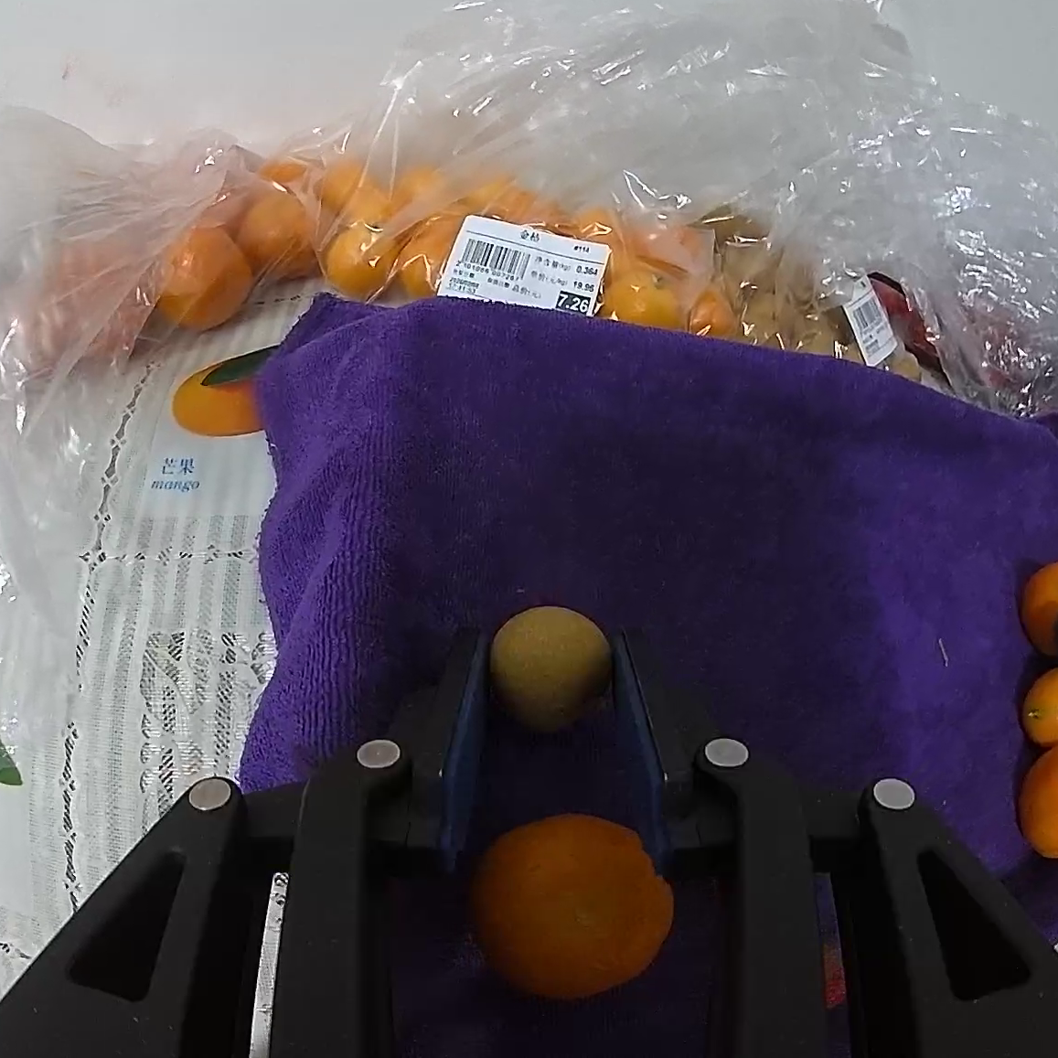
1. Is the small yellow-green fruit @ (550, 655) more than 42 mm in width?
no
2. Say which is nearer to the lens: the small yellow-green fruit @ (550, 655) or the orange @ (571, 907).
orange
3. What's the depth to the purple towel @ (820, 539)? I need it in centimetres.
17.6
